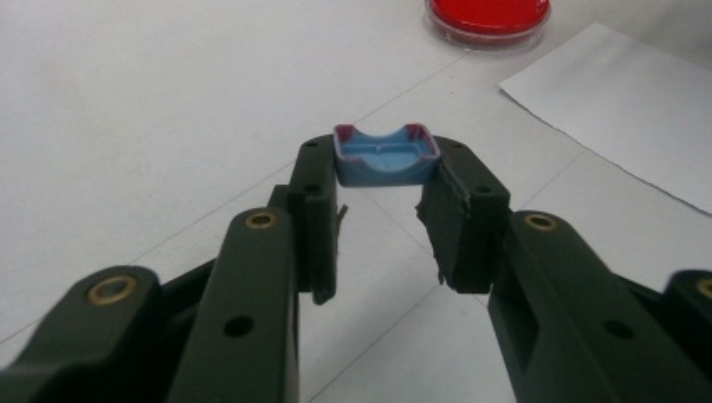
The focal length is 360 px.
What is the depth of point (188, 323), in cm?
6.6
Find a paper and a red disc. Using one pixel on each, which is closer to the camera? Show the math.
Paper: at (613, 91), depth ≈ 20.2 cm
Red disc: at (487, 17), depth ≈ 22.3 cm
Comparison: 20.2 < 22.3
Answer: paper
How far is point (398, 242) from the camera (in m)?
0.155
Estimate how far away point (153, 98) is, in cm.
21.2
